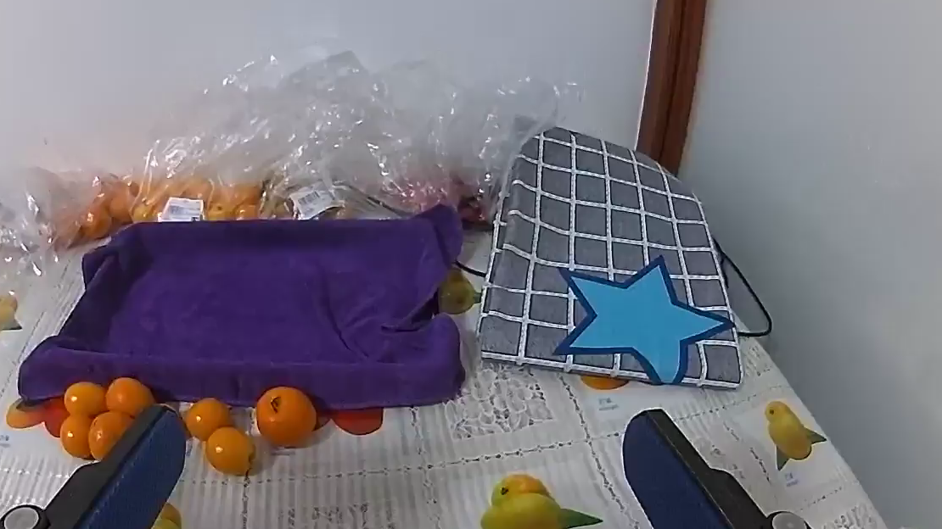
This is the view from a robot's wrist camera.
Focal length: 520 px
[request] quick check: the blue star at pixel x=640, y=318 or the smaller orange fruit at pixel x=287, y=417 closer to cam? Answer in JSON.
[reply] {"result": "smaller orange fruit"}
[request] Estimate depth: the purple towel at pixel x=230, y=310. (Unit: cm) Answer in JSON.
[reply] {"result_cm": 46.8}
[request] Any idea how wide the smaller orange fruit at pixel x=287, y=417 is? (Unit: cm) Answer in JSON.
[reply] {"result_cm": 4.2}
